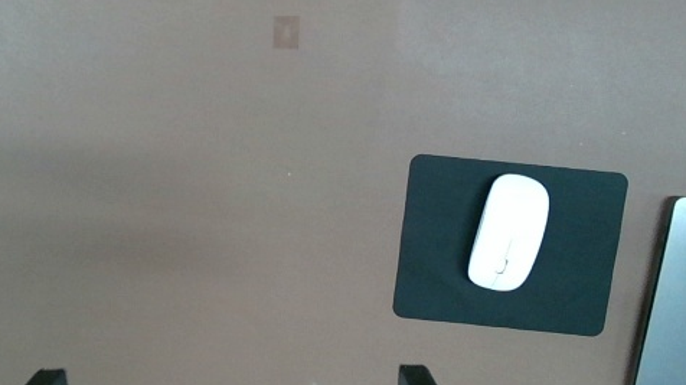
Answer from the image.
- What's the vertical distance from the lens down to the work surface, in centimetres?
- About 53.6 cm
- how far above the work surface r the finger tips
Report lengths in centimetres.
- About 38.1 cm
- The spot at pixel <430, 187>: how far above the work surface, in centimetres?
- About 0.0 cm
